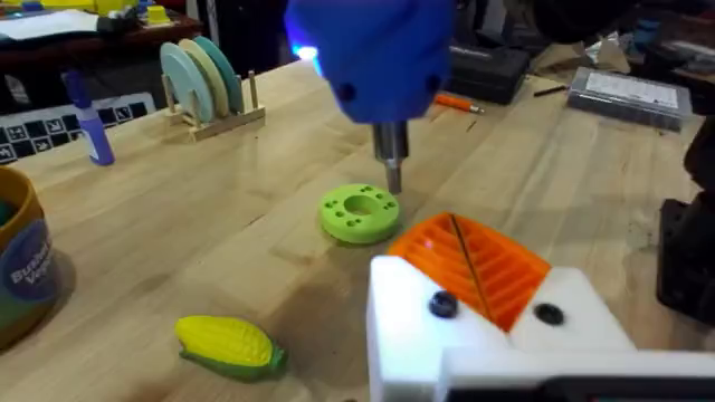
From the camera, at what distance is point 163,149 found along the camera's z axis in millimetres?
560

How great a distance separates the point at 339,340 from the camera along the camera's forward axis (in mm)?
334

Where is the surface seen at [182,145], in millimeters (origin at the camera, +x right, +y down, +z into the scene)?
(-241, -84, 571)

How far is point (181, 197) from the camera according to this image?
1.563 ft

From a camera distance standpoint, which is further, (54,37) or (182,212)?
(54,37)

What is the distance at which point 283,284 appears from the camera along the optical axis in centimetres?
37.8

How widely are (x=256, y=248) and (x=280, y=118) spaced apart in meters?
0.31

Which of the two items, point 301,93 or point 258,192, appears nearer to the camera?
point 258,192

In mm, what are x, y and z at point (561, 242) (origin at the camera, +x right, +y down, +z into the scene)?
(228, 42, 449)

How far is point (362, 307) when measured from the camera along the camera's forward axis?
362 millimetres

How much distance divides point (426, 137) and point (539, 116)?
239mm

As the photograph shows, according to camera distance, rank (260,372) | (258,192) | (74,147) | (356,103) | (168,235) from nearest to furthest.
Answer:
(356,103) < (260,372) < (168,235) < (258,192) < (74,147)

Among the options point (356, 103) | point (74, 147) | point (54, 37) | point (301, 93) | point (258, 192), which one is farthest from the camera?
point (54, 37)

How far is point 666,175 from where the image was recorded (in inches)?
22.81

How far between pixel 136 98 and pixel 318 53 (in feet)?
5.23

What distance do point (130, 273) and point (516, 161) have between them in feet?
1.67

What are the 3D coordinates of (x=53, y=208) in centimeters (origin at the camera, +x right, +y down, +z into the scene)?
(-33.2, 0.3, 44.7)

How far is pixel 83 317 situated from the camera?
0.34 meters

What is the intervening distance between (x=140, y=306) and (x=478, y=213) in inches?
14.39

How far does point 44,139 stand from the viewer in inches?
52.27

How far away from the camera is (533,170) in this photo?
0.57 meters

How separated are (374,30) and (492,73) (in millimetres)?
700
